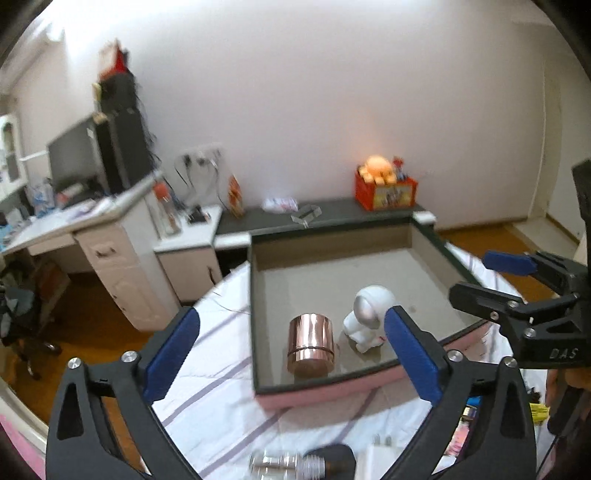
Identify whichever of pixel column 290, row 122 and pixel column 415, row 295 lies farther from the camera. Pixel column 290, row 122.
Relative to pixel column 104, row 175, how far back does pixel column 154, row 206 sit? 208 mm.
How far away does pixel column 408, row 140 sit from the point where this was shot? 1192 mm.
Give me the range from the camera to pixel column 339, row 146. 1185 mm.
